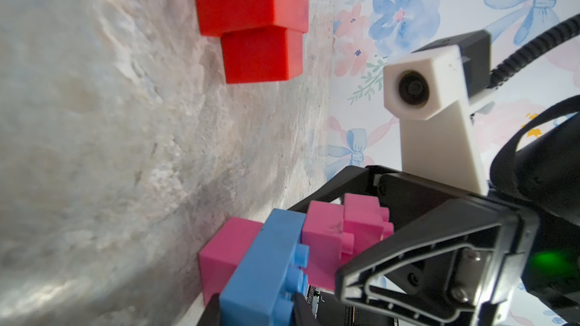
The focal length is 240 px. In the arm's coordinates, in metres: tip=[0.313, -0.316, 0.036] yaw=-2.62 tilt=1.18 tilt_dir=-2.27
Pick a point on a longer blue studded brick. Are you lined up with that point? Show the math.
Longer blue studded brick: pixel (256, 303)
Going straight down, the gripper lands at: (211, 288)
Offset right in the picture ≈ -0.014 m (measured in the arm's xy plane; from this camera angle, the point appears right of the landing spot)
Offset up in the picture ≈ 0.012 m (measured in the arm's xy plane; from this camera angle, the point appears below the landing spot)
Picture right, in the arm's axes = (cos(yaw), sin(yaw)) = (cos(-2.62), sin(-2.62)) = (-0.867, -0.498)
Picture up, in the arm's axes = (-sin(yaw), cos(yaw)) = (0.498, -0.867)
Move = offset right × picture right + offset up × picture up = -0.014 × (-0.867, -0.498) + 0.012 × (0.498, -0.867) = (0.018, -0.003) m
New position = tip + move = (0.313, -0.316) + (0.018, -0.003) = (0.331, -0.319) m
Length of the move = √(0.018² + (-0.003)²) = 0.018 m
Lined up (within 0.02 m)? 0.018 < 0.02, so yes
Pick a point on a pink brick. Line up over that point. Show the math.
Pink brick: pixel (220, 256)
Going straight down, the gripper lands at: (211, 288)
Offset right in the picture ≈ 0.000 m
Offset up in the picture ≈ 0.015 m
Picture right, in the arm's axes = (cos(yaw), sin(yaw)) = (cos(-2.62), sin(-2.62)) = (-0.867, -0.498)
Picture up, in the arm's axes = (-sin(yaw), cos(yaw)) = (0.498, -0.867)
Move = offset right × picture right + offset up × picture up = 0.000 × (-0.867, -0.498) + 0.015 × (0.498, -0.867) = (0.007, -0.013) m
New position = tip + move = (0.313, -0.316) + (0.007, -0.013) = (0.320, -0.329) m
Length of the move = √(0.007² + (-0.013)²) = 0.015 m
Already lined up (within 0.02 m)? 0.015 < 0.02, so yes
